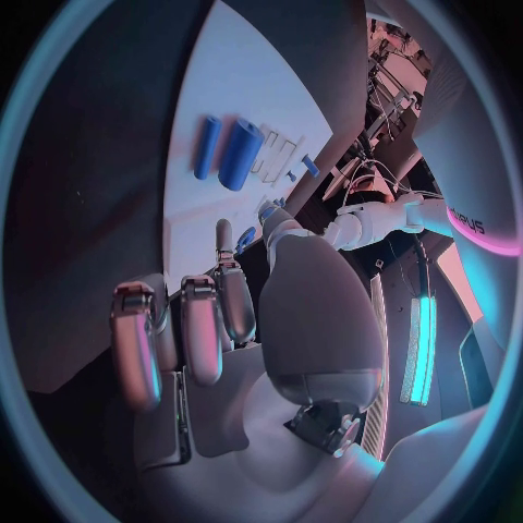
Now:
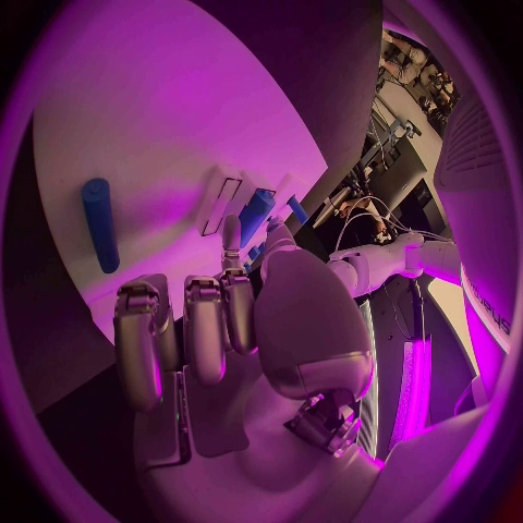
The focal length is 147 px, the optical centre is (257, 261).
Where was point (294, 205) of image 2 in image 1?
[308, 163]
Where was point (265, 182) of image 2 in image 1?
[289, 138]
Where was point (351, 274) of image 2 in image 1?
[355, 223]
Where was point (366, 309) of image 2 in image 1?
[377, 284]
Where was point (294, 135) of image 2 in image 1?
[307, 107]
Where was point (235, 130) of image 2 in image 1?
[275, 103]
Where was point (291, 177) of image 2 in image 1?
[305, 138]
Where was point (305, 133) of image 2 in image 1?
[314, 105]
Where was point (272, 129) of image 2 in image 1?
[294, 103]
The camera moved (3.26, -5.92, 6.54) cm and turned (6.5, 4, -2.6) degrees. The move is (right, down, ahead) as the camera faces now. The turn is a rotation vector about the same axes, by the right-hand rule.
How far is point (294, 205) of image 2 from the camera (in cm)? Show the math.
Match in image 1: (308, 163)
Lens distortion: too large to triangulate
Depth by eye ≈ 24.0 cm
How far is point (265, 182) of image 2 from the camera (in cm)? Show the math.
Match in image 1: (289, 138)
Lens distortion: too large to triangulate
Depth by eye ≈ 14.2 cm
